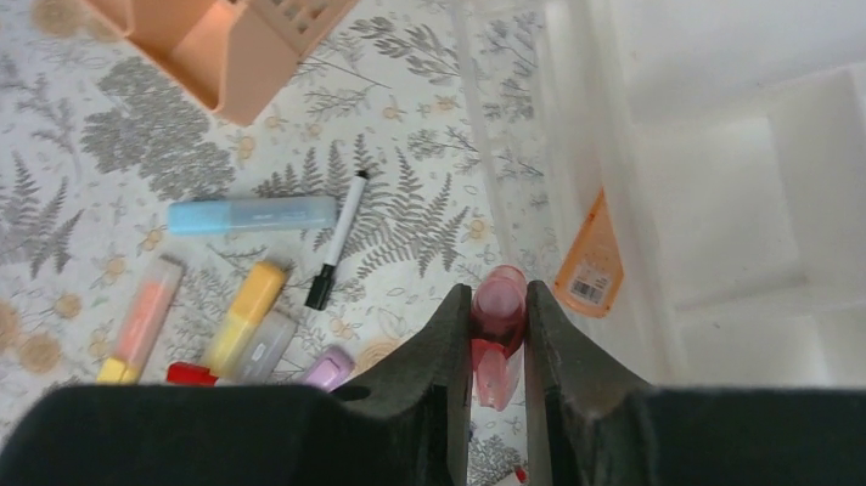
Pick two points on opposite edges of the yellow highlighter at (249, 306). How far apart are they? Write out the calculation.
True size ≈ 8.7 cm
Opposite edges: (211, 372), (273, 266)
Size in pixels = sqrt((273 - 211)^2 + (372 - 266)^2) = 123 px
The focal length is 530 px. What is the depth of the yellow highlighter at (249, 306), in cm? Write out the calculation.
Depth = focal length * true size / size in pixels = 530 * 8.7 / 123 = 37.5 cm
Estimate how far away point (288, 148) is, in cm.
38.9
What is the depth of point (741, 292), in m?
0.175
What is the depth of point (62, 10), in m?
0.395
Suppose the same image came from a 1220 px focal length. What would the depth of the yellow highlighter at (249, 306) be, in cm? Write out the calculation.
Depth = focal length * true size / size in pixels = 1220 * 8.7 / 123 = 86.3 cm
